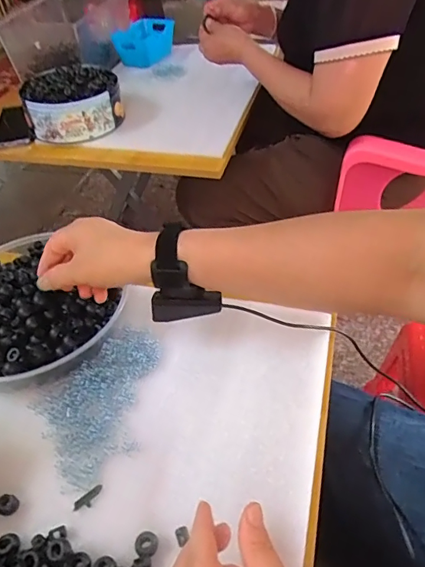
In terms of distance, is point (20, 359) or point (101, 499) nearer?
point (101, 499)

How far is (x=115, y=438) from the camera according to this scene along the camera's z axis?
1.371 feet

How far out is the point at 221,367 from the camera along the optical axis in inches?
18.45

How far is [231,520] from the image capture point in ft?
1.201

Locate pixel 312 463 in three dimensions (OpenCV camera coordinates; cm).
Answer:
(8.7, 15.8, 39.6)

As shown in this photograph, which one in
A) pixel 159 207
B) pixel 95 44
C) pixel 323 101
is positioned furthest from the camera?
pixel 159 207

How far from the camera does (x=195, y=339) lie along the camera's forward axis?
19.29 inches

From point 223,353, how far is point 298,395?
8.8cm

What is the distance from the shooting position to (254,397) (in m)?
0.443

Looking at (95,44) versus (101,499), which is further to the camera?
(95,44)

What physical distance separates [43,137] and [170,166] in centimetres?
25.0

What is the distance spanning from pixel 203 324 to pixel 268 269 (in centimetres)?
13.0

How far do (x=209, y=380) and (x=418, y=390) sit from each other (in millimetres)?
449

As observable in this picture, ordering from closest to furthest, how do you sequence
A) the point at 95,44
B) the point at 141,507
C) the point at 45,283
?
the point at 141,507
the point at 45,283
the point at 95,44

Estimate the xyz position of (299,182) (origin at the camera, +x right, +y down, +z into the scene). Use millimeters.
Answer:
(164, -190, 851)

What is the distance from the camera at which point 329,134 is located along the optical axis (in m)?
0.749

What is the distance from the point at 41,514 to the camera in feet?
1.232

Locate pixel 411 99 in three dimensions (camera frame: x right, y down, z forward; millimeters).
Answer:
(330, -305, 753)

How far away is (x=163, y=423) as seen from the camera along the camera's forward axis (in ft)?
1.405

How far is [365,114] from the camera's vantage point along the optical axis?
28.76 inches

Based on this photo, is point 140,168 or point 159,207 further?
point 159,207

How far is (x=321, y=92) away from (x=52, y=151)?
0.487m

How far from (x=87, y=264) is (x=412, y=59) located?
0.582 meters
